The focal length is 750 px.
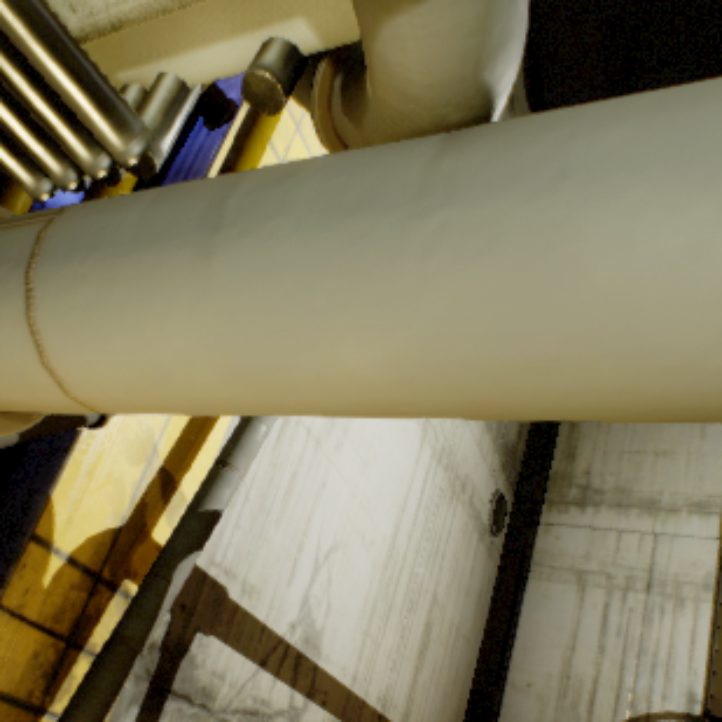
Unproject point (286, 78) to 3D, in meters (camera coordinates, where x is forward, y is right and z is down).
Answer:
(1.62, -0.16, -0.55)

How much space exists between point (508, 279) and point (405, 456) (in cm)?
849

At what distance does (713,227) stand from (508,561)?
42.8ft

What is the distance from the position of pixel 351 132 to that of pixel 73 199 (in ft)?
14.3

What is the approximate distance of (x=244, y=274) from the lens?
4.43ft

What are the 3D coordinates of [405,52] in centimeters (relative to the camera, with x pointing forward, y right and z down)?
(119, 6, -43)

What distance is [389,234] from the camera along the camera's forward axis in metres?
1.23

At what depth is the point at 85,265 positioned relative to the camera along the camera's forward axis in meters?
1.53

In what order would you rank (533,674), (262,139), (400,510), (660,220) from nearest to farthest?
(660,220)
(262,139)
(400,510)
(533,674)

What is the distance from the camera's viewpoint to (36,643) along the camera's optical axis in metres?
4.32

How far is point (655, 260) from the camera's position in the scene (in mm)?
1052

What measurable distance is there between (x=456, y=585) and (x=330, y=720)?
13.2 feet

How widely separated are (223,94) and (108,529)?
11.8 feet

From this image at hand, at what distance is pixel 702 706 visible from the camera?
10808 millimetres

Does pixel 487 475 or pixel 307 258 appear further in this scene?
pixel 487 475

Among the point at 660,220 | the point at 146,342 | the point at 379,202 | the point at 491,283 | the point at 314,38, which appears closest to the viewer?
the point at 660,220

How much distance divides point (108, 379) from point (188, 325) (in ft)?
0.96

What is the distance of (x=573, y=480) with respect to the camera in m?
14.0

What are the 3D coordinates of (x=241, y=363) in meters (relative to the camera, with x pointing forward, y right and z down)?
(1.40, -0.23, 0.01)

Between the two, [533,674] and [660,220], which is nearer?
[660,220]

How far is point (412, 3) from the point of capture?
3.65ft

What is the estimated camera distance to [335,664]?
7778mm

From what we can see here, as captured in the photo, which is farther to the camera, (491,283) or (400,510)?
(400,510)
